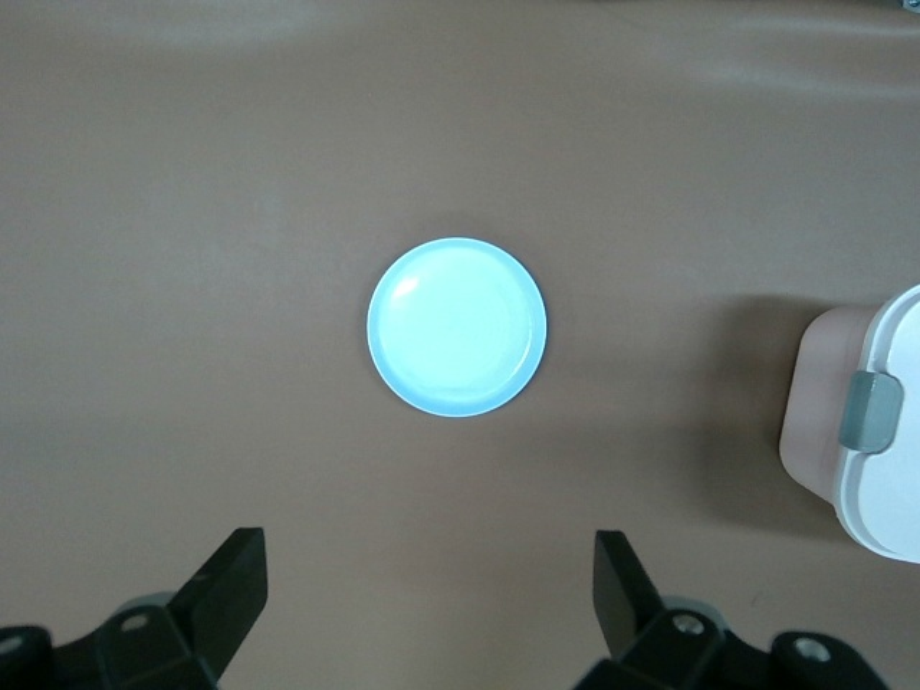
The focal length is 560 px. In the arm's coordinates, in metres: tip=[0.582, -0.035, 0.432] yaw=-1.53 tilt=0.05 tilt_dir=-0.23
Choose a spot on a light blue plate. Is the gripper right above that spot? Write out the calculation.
Light blue plate: at (457, 312)
Spot straight below the gripper: (451, 391)
Error right in the image ≈ 0.009 m
Error up in the image ≈ 0.084 m
Image right, in the arm's axes = (cos(yaw), sin(yaw)) = (cos(-1.53), sin(-1.53)) = (0.041, -0.999)
Image up, in the arm's axes = (-sin(yaw), cos(yaw)) = (0.999, 0.041)
Move = error right × image right + error up × image up = 0.009 × (0.041, -0.999) + 0.084 × (0.999, 0.041) = (0.084, -0.006) m
New position = tip + move = (0.582, -0.035) + (0.084, -0.006) = (0.666, -0.041) m
Distance to move = √(0.084² + (-0.006)²) = 0.084 m
Lined up (within 0.02 m)? 0.084 ≥ 0.02, so no
